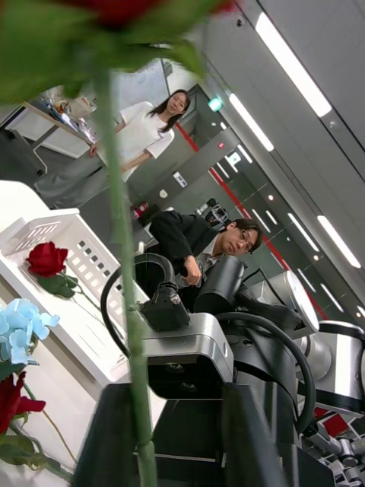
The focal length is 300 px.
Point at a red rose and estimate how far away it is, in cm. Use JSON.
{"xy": [42, 259], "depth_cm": 63.0}
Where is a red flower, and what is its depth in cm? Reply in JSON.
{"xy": [13, 401], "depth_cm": 34.4}
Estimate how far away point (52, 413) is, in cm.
44.9
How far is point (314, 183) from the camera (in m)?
4.962
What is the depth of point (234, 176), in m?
5.502
